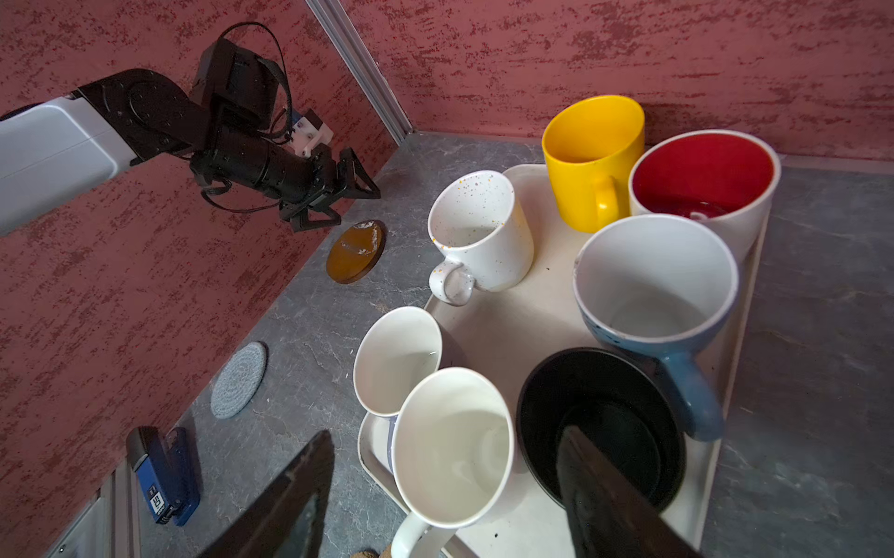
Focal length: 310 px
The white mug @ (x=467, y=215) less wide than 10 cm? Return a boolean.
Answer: true
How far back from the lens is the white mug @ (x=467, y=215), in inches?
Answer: 13.7 in
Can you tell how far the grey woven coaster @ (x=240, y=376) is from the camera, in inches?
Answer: 18.9 in
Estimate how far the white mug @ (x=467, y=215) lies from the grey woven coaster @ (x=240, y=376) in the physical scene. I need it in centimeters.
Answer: 41.8 cm
